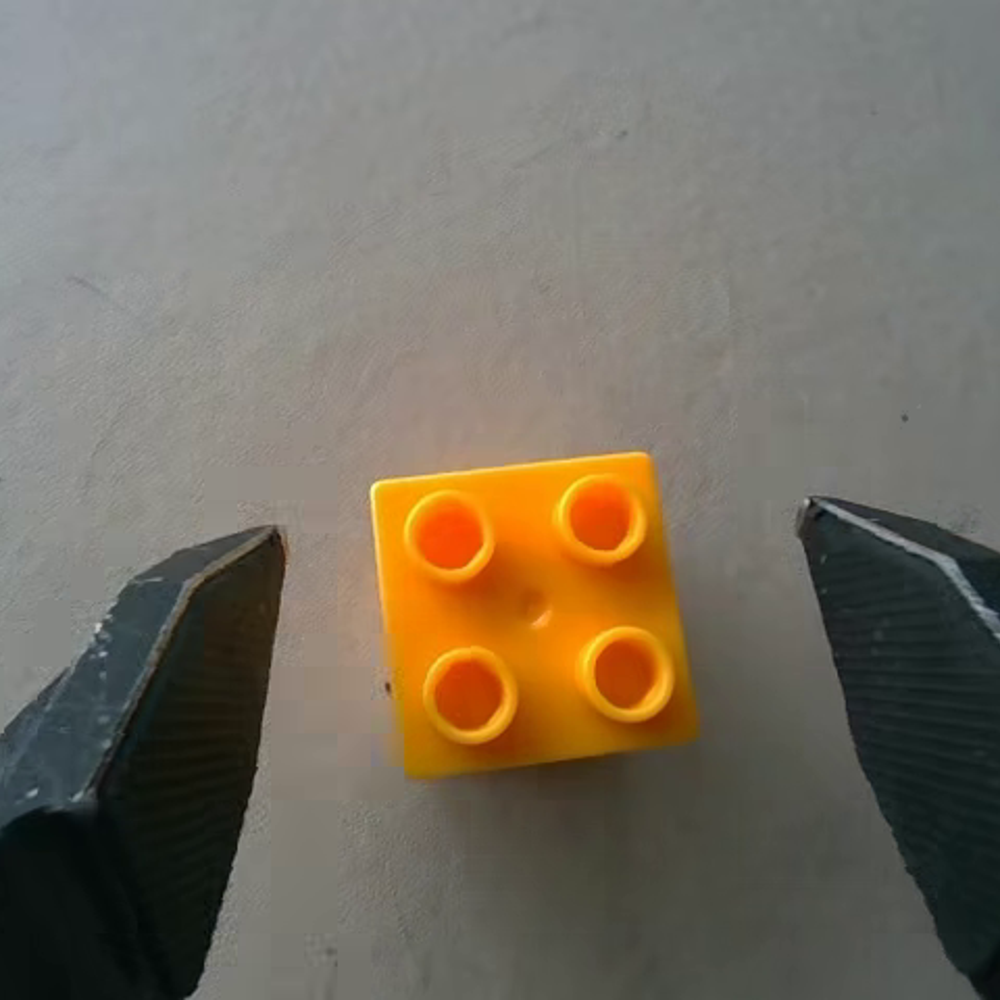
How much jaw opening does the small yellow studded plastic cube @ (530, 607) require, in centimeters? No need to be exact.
3 cm
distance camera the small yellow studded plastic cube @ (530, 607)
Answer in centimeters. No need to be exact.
Depth: 9 cm.
